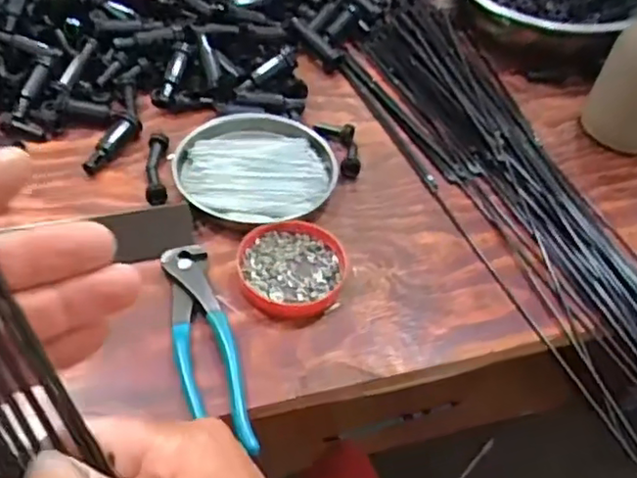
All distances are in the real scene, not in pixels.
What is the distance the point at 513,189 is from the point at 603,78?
0.578 ft

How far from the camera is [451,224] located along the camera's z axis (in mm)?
547

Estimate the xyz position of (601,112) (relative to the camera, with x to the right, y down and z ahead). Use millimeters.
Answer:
(276, -123, 646)

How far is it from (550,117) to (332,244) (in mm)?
315

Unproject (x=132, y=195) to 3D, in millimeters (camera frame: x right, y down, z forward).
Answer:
(-159, -37, 545)

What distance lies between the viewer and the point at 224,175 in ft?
1.797

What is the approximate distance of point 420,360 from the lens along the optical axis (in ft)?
1.508

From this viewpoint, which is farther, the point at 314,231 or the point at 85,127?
the point at 85,127

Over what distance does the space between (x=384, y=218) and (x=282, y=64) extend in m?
0.202

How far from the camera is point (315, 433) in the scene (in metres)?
1.244

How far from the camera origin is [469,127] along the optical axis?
0.616 m

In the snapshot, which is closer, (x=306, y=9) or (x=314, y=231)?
(x=314, y=231)

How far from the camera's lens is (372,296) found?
48.1cm

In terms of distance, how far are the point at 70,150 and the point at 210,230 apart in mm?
156

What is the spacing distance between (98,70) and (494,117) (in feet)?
1.247

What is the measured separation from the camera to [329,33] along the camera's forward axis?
71.7 cm

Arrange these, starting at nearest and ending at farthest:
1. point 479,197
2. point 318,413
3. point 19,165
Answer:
point 19,165
point 479,197
point 318,413

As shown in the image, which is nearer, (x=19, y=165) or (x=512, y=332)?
(x=19, y=165)

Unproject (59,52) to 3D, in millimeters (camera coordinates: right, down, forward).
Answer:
(-248, -178, 612)

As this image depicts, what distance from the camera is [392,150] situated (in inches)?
23.61

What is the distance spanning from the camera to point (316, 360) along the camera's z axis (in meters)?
0.435

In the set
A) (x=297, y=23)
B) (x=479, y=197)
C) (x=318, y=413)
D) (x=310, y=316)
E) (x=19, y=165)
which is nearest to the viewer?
(x=19, y=165)

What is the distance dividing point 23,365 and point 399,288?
1.098ft
